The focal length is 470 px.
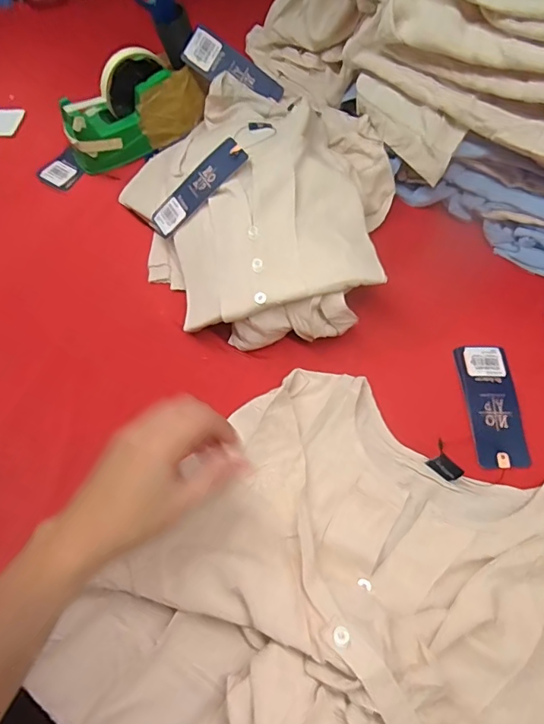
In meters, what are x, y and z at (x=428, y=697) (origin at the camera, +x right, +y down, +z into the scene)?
(0.104, 0.222, 0.313)

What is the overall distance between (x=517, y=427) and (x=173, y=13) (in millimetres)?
565

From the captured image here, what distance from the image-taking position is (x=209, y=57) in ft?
1.835

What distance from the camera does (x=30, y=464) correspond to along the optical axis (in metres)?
0.436

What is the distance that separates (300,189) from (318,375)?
18.5 cm

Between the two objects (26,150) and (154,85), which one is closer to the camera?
(154,85)

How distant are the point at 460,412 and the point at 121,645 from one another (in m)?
0.344

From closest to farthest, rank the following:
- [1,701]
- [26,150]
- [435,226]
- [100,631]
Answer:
[1,701] < [100,631] < [435,226] < [26,150]

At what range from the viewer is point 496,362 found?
45.9 centimetres

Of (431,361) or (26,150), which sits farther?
(26,150)

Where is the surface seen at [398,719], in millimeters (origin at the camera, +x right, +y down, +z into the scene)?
(79, 223, 296)

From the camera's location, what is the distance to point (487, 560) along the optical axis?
1.223 ft

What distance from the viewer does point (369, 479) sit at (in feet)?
1.356

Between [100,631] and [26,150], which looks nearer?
[100,631]

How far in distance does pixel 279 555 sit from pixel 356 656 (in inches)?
3.54

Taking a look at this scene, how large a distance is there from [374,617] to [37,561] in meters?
0.234

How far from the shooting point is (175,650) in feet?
1.184

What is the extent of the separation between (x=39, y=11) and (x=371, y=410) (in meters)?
0.842

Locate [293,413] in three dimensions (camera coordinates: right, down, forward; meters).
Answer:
(0.020, 0.048, 0.435)

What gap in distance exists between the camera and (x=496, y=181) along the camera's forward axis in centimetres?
49.5

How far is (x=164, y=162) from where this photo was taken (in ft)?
1.851

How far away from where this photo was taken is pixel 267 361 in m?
0.471

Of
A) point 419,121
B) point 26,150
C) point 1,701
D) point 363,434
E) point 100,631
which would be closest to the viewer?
point 1,701
